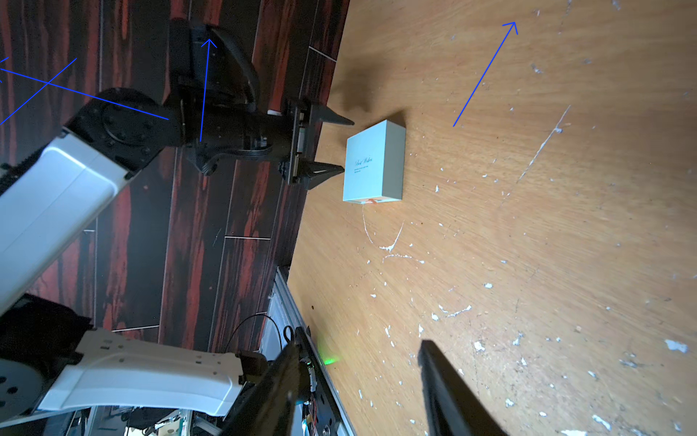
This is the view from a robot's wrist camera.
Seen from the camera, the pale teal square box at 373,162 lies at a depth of three hundred twenty-two millimetres.
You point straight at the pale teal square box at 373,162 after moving twenty-seven millimetres to the right and three millimetres up.
